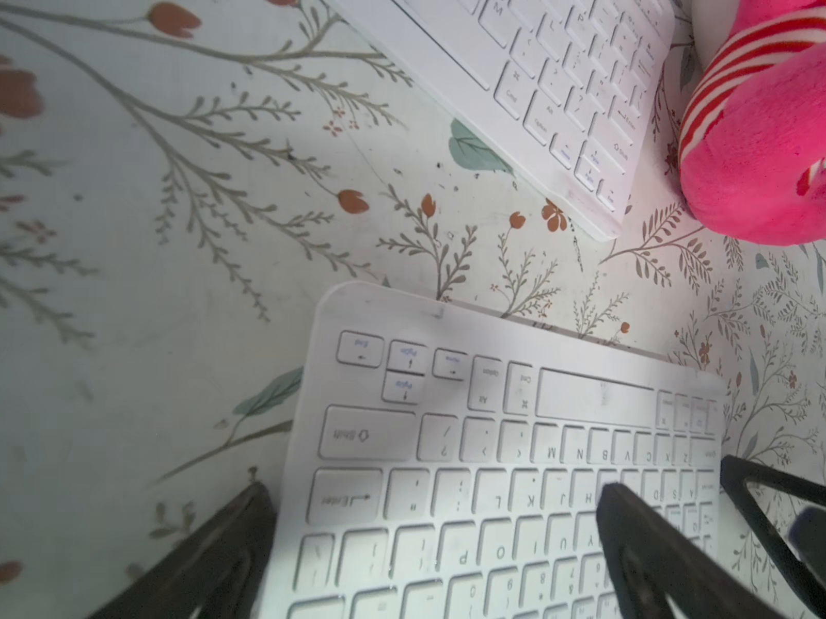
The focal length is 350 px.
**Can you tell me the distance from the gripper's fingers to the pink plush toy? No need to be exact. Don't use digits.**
Twenty-one centimetres

